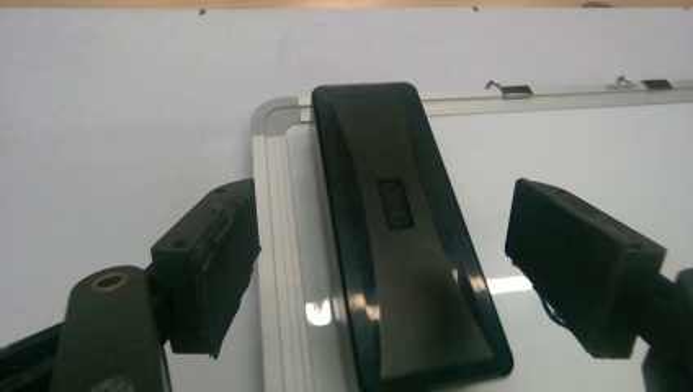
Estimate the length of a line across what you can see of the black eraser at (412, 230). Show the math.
Real size ≈ 4.8 cm
Endpoints: (336, 244), (463, 222)
Size in pixels = √((463 − 336)² + (244 − 222)²) = 129 px
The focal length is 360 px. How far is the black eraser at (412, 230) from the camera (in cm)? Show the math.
Distance from the camera = focal length × real size / size in pixels = 360 × 4.8 / 129 = 13.4 cm
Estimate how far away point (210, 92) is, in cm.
20.2
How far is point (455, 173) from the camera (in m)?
0.180
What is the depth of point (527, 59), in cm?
24.9
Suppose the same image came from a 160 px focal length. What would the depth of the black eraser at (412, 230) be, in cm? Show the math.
Distance from the camera = focal length × real size / size in pixels = 160 × 4.8 / 129 = 6.0 cm
